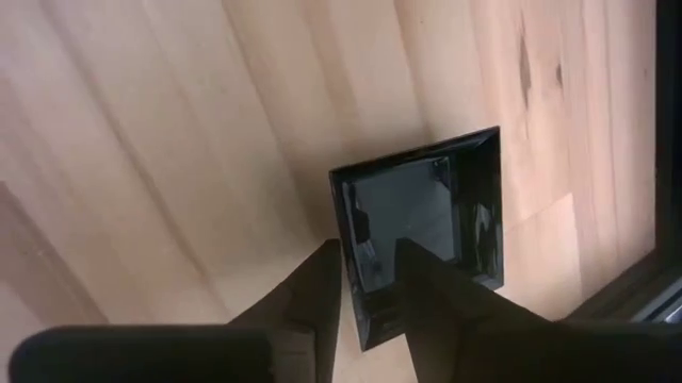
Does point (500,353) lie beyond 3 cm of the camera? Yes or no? Yes.
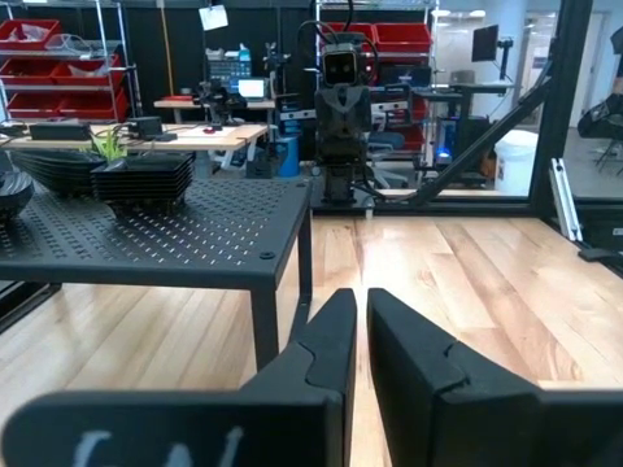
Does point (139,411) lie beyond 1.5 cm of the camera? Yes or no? Yes.
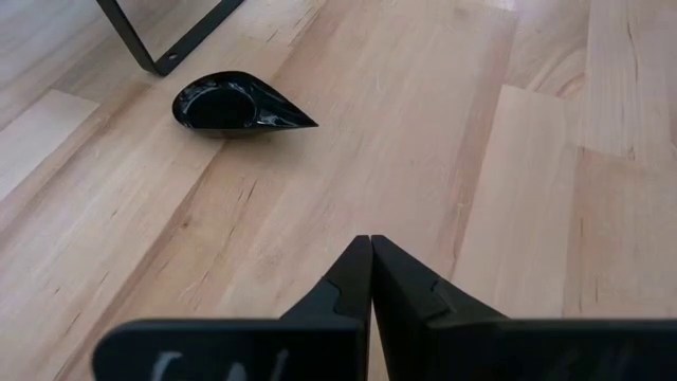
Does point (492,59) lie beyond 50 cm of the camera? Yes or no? No.
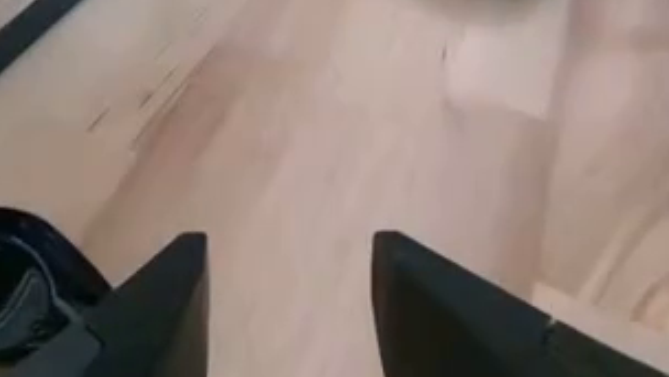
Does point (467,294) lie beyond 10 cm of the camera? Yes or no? No.
